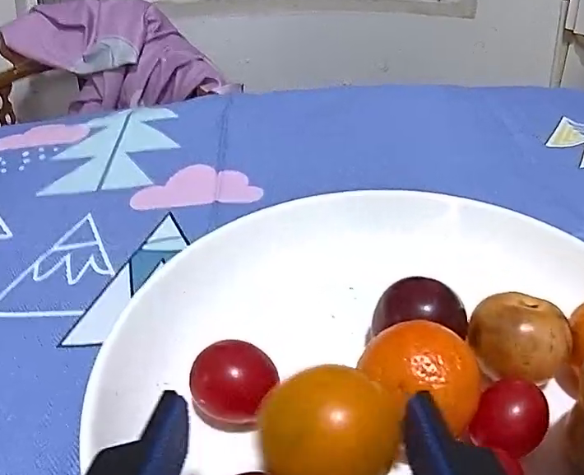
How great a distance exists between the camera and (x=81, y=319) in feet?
0.776

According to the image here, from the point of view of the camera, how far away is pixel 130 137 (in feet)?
1.282

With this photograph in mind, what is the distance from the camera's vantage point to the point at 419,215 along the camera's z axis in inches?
10.29

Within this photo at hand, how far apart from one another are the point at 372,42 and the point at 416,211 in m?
1.086

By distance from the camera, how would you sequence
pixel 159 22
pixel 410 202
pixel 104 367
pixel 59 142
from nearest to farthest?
pixel 104 367
pixel 410 202
pixel 59 142
pixel 159 22

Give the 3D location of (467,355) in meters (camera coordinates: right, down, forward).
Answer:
(0.059, 0.039, 0.159)

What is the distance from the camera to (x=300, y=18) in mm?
1179

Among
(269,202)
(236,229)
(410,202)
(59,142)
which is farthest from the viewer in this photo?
(59,142)

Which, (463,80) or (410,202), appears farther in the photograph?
(463,80)

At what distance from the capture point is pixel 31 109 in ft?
3.686

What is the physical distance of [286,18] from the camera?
3.860ft

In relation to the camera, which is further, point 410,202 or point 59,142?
point 59,142

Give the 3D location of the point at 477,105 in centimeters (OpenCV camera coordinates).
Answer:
(17.8, -13.0, 45.7)

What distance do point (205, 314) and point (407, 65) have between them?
3.955ft

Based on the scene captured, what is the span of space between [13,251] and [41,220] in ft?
0.106

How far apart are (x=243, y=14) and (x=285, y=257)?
1.078m

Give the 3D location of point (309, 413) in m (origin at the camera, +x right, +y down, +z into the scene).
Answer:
(0.004, 0.039, 0.108)

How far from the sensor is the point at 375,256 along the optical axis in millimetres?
255

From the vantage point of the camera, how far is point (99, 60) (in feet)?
2.838

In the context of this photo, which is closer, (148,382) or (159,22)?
(148,382)

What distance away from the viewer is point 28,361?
0.701 ft

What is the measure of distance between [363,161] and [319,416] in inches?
10.79

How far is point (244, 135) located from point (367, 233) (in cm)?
16.7
